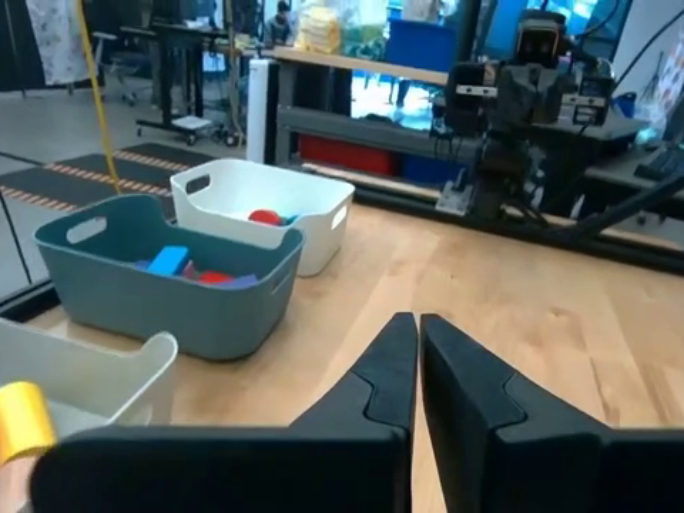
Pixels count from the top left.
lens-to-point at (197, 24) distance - 415.1 cm
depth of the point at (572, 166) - 102.0 cm
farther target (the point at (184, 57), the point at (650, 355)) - the point at (184, 57)
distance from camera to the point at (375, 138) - 260.5 cm
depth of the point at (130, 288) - 36.7 cm
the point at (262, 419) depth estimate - 33.7 cm
